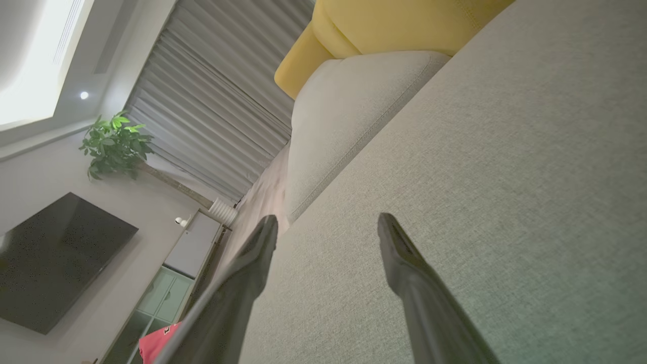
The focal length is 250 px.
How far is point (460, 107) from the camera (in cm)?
26.1
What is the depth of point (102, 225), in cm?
237.7
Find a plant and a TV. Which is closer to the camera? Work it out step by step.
Plant: at (113, 144), depth ≈ 285.4 cm
TV: at (56, 258), depth ≈ 193.5 cm
Depths: 193.5 < 285.4
Closer: TV
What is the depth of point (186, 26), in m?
3.059
